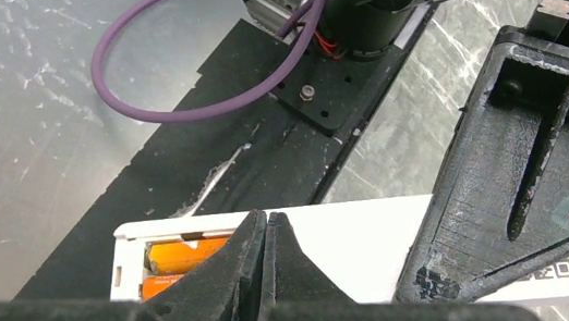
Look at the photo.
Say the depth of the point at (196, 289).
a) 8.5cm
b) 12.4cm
a
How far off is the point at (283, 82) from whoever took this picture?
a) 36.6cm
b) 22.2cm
a
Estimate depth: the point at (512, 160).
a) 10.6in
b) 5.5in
b
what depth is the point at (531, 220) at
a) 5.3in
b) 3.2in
a
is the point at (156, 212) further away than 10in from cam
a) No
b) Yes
b
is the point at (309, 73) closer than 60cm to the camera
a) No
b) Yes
b
